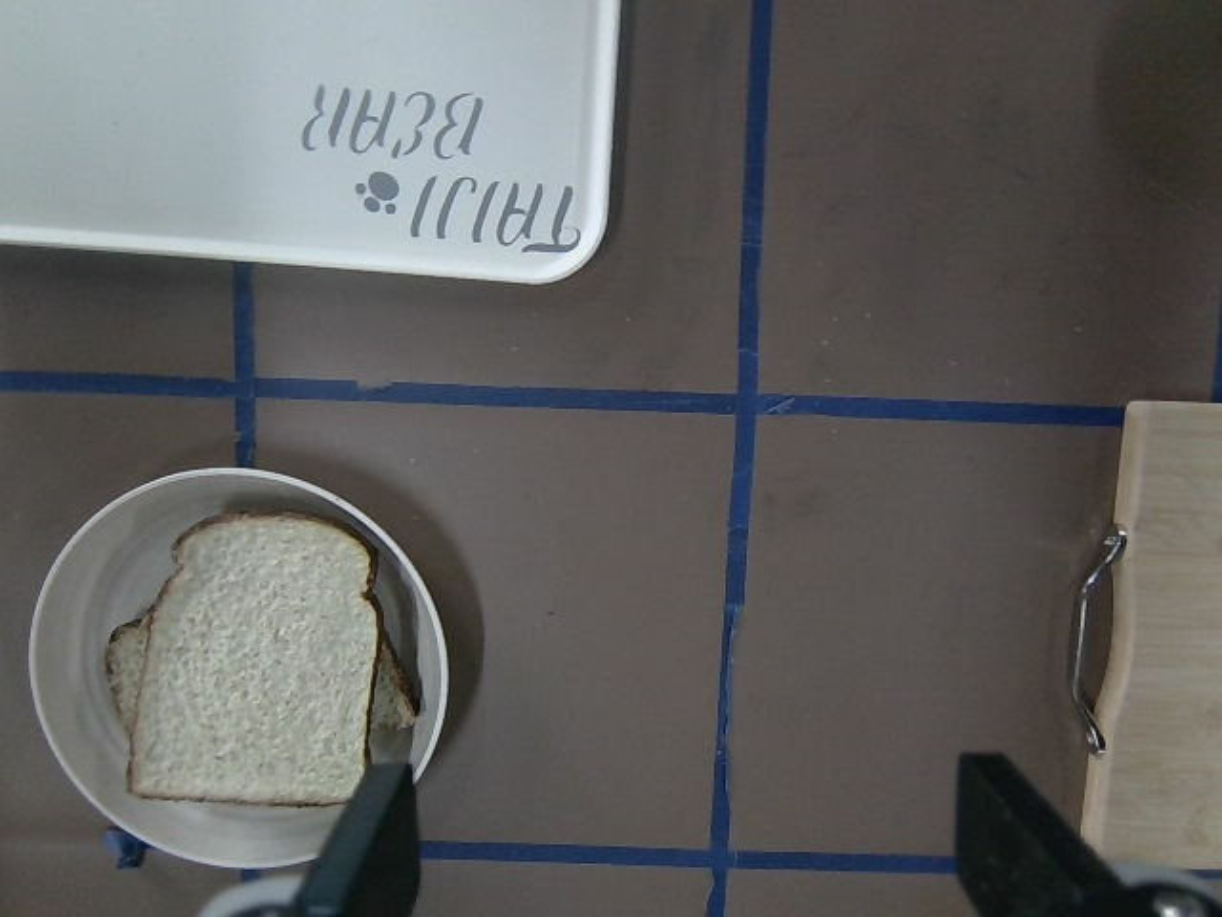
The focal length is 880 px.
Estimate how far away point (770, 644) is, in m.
0.450
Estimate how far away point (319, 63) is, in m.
0.412
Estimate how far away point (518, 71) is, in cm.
41.3
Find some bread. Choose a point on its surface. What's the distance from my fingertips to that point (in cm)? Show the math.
Where the fingertips would meet: at (681, 784), depth ≈ 16.0 cm
Bread: at (256, 679), depth ≈ 40.8 cm
Forward = object depth − fingertip depth = 40.8 − 16.0 = 24.8 cm
Right of the fingertips ≈ -18.0 cm
Down from the fingertips ≈ 4.5 cm
Distance = √(forward² + right² + down²) = √(24.8² + (-18.0)² + 4.5²) = 31.0 cm
